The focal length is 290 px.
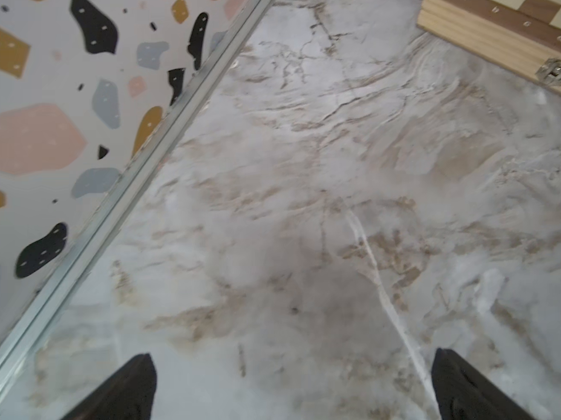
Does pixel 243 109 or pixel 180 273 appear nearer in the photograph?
pixel 180 273

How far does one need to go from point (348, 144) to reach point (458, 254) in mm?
106

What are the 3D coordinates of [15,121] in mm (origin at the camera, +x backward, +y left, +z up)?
(-210, 184, 58)

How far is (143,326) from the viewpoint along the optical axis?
0.621ft

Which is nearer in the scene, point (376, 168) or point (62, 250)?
point (376, 168)

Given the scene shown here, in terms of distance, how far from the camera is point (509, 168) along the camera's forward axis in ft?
0.66

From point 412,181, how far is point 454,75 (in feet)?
0.35

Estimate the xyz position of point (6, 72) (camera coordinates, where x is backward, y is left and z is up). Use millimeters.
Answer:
(-196, 178, 85)

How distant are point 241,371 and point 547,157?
0.832ft

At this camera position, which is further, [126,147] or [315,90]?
[126,147]

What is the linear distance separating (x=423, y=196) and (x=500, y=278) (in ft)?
0.22

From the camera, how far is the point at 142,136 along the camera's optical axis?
11.98 inches

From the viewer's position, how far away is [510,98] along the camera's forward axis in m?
0.22

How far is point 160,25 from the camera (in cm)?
27.9

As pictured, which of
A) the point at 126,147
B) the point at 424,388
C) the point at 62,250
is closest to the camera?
the point at 424,388

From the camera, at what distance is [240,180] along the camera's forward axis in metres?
0.22

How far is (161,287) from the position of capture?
19.7 centimetres

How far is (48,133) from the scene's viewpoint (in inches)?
9.10

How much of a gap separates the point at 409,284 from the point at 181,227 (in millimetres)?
160

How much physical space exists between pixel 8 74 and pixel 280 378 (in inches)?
9.93

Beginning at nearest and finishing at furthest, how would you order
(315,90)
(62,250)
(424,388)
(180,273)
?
1. (424,388)
2. (180,273)
3. (315,90)
4. (62,250)

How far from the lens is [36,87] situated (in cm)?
21.3

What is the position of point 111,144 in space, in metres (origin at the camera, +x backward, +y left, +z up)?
(-0.279, 0.158, 0.058)
